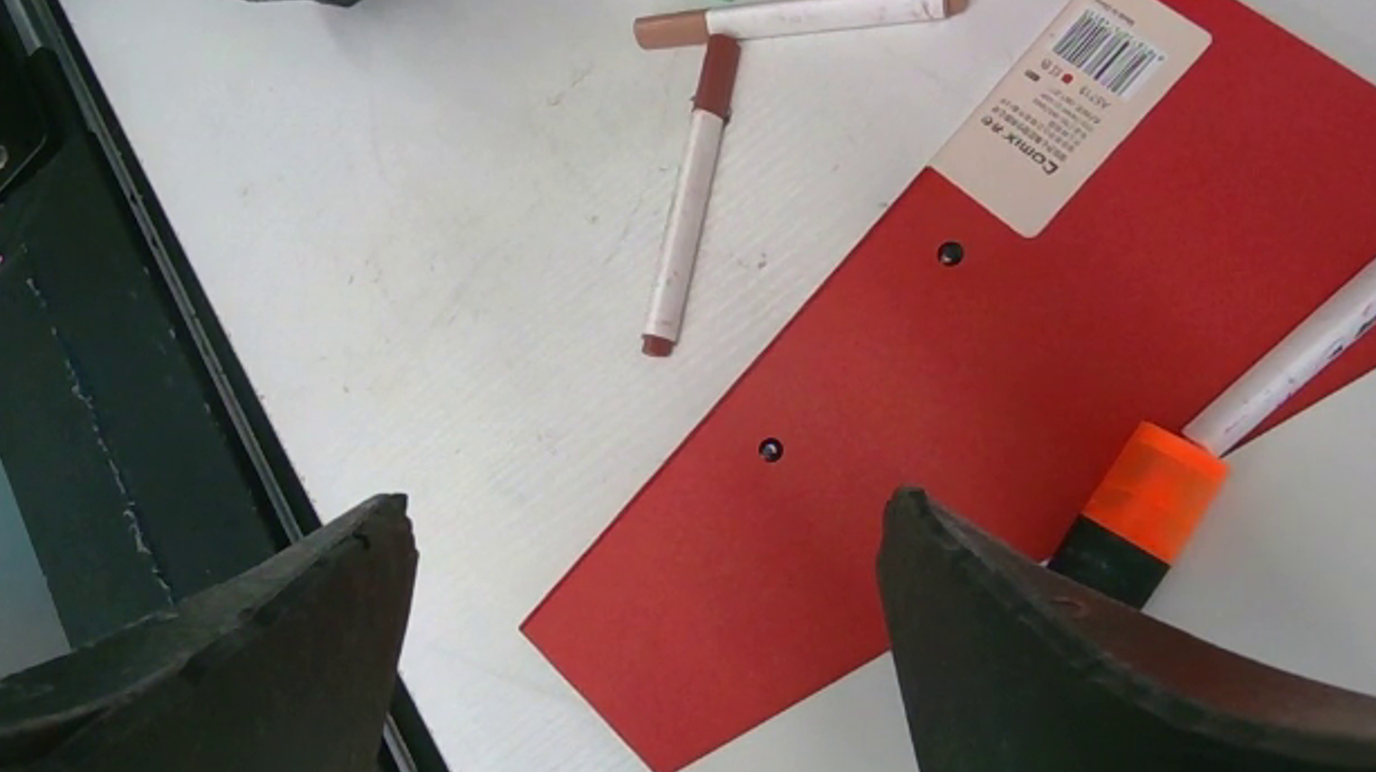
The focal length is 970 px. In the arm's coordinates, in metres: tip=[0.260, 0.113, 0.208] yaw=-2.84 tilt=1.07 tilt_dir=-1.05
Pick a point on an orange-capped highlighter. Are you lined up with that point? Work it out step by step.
Orange-capped highlighter: at (1130, 532)
Spot straight below the gripper: (857, 530)
Error right in the picture ≈ 0.079 m
Error up in the picture ≈ -0.003 m
Picture right, in the arm's axes = (cos(yaw), sin(yaw)) = (cos(-2.84), sin(-2.84)) = (-0.955, -0.297)
Picture up, in the arm's axes = (-sin(yaw), cos(yaw)) = (0.297, -0.955)
Move = error right × picture right + error up × picture up = 0.079 × (-0.955, -0.297) + (-0.003) × (0.297, -0.955) = (-0.076, -0.021) m
Goal = tip + move = (0.260, 0.113) + (-0.076, -0.021) = (0.184, 0.092) m
Distance to move = √((-0.076)² + (-0.021)²) = 0.079 m
Lined up (within 0.02 m)? 0.079 ≥ 0.02, so no
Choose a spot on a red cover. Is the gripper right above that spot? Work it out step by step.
Red cover: at (964, 380)
Spot straight below the gripper: (857, 530)
Error right in the picture ≈ 0.035 m
Error up in the picture ≈ 0.047 m
Picture right, in the arm's axes = (cos(yaw), sin(yaw)) = (cos(-2.84), sin(-2.84)) = (-0.955, -0.297)
Picture up, in the arm's axes = (-sin(yaw), cos(yaw)) = (0.297, -0.955)
Move = error right × picture right + error up × picture up = 0.035 × (-0.955, -0.297) + 0.047 × (0.297, -0.955) = (-0.019, -0.055) m
Goal = tip + move = (0.260, 0.113) + (-0.019, -0.055) = (0.241, 0.058) m
Distance to move = √((-0.019)² + (-0.055)²) = 0.058 m
Lined up (within 0.02 m)? 0.058 ≥ 0.02, so no
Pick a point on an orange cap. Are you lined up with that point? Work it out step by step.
Orange cap: at (1163, 481)
Spot straight below the gripper: (857, 530)
Error right in the picture ≈ 0.089 m
Error up in the picture ≈ 0.012 m
Picture right, in the arm's axes = (cos(yaw), sin(yaw)) = (cos(-2.84), sin(-2.84)) = (-0.955, -0.297)
Picture up, in the arm's axes = (-sin(yaw), cos(yaw)) = (0.297, -0.955)
Move = error right × picture right + error up × picture up = 0.089 × (-0.955, -0.297) + 0.012 × (0.297, -0.955) = (-0.081, -0.038) m
Goal = tip + move = (0.260, 0.113) + (-0.081, -0.038) = (0.179, 0.075) m
Distance to move = √((-0.081)² + (-0.038)²) = 0.089 m
Lined up (within 0.02 m)? 0.089 ≥ 0.02, so no
